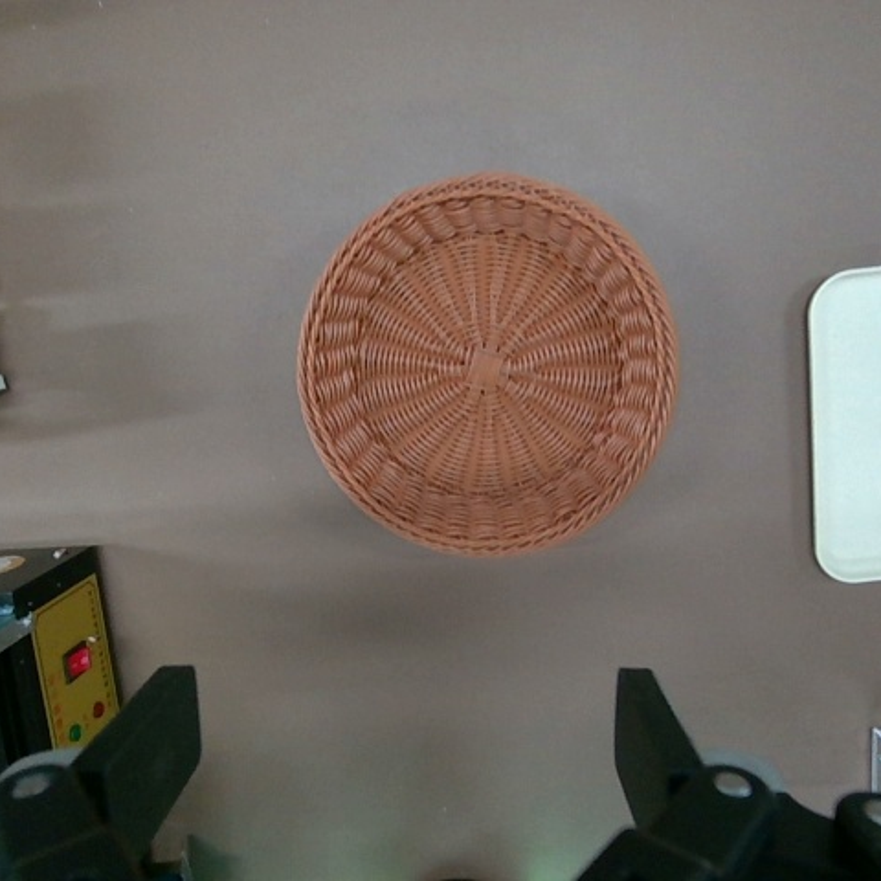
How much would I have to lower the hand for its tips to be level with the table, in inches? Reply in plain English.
I'd estimate 17.7 inches.

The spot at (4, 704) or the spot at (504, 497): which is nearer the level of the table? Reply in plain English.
The spot at (504, 497) is lower.

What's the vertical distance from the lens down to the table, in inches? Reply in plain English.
The camera is at 23.7 inches.

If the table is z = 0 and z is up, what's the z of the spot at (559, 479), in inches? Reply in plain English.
It's 0.7 inches up.

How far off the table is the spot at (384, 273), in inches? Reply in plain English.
It's 0.8 inches up.

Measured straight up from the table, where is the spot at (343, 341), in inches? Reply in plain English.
It's 1.1 inches up.

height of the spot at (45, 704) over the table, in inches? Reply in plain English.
Its height is 4.4 inches.

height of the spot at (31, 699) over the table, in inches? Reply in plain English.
Its height is 4.8 inches.

